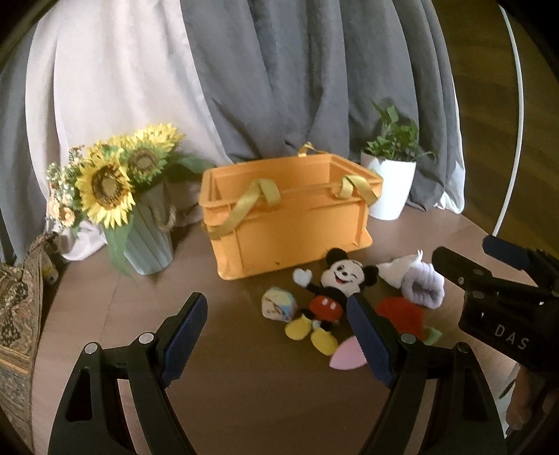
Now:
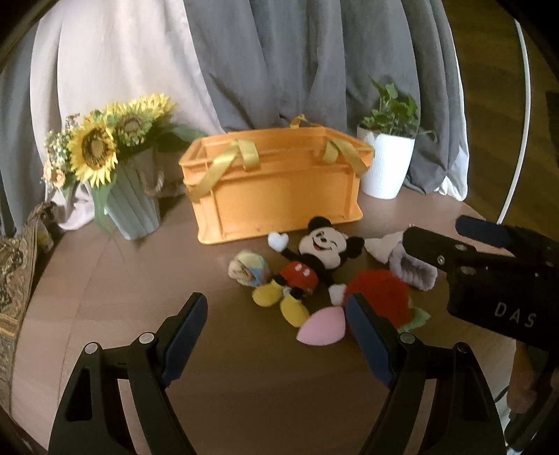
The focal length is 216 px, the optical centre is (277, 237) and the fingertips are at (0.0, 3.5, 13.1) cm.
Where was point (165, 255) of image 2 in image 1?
[185, 291]
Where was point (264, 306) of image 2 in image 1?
[296, 339]
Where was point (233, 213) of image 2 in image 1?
[254, 250]
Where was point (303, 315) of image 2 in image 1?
[332, 345]
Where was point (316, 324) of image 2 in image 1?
[345, 351]
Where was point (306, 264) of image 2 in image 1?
[331, 298]
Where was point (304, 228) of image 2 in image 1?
[321, 258]
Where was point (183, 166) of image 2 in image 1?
[205, 207]
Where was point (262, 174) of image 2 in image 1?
[282, 212]
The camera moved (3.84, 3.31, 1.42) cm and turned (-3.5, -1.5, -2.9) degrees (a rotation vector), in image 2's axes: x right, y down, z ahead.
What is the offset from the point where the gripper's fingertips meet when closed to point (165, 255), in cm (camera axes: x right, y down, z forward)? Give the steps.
Same point in image 1: (185, 291)
Lens distortion: too large to triangulate
Depth by eye ≈ 32.5 cm
Right of the camera ≈ -18.7 cm
Down from the camera ≈ 2.9 cm
From the fingertips = (right, down, depth) - fingertips = (-18.7, 2.9, 32.5) - (0.0, 3.5, 13.1) = (-18.7, -0.6, 19.4) cm
Is that point where the fingertips would close? no
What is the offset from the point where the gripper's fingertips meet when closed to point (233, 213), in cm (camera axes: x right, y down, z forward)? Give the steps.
Same point in image 1: (254, 250)
Lens distortion: small
With the camera's turn undone = (254, 250) rotated by (3.5, 1.5, 2.9) degrees = (259, 236)
Shift in x = 259 - 233 = 26 px
Pixels from centre = 259 - 277 = -18 px
Depth = (focal length · move right - pixels from centre · move ahead) / shift = (216 · 3.84 - (-18) · 1.42) / 26 = (829.44 - (-25.56)) / 26 = 855 / 26 = 32.9 cm
Right of the camera = (x - centre x) · depth / focal length = (233 - 277) · 32.9 / 216 = -6.7 cm
Down from the camera = (y - centre y) · depth / focal length = (213 - 237) · 32.9 / 216 = -3.7 cm
From the fingertips = (right, down, depth) - fingertips = (-6.7, -3.7, 32.9) - (0.0, 3.5, 13.1) = (-6.7, -7.2, 19.8) cm
Is that point where the fingertips would close? no
